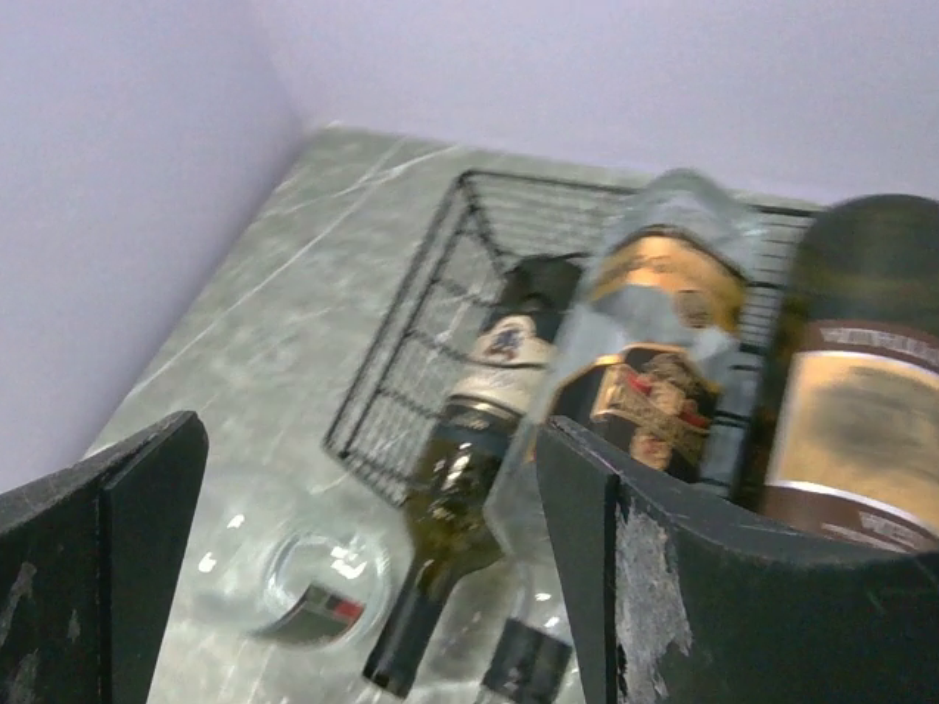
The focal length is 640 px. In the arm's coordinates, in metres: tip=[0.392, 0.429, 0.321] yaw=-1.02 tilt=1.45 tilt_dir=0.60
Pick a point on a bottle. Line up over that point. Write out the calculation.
Bottle: at (863, 419)
Going straight down, the gripper lands at: (558, 636)
Error right in the image ≈ 0.141 m
Error up in the image ≈ 0.041 m
Image right, in the arm's axes = (cos(yaw), sin(yaw)) = (cos(-1.02), sin(-1.02)) = (0.523, -0.852)
Image up, in the arm's axes = (-sin(yaw), cos(yaw)) = (0.852, 0.523)
Move = error right × image right + error up × image up = 0.141 × (0.523, -0.852) + 0.041 × (0.852, 0.523) = (0.109, -0.099) m
New position = tip + move = (0.392, 0.429) + (0.109, -0.099) = (0.501, 0.330) m
Distance to move = √(0.109² + (-0.099)²) = 0.147 m
Lined up already (within 0.02 m)? 0.147 ≥ 0.02, so no
